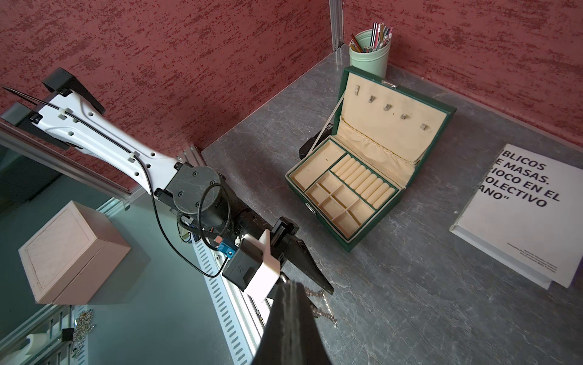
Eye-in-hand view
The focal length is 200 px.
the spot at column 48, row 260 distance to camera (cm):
54
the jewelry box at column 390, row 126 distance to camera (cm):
44
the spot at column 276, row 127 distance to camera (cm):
72
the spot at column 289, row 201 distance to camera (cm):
57
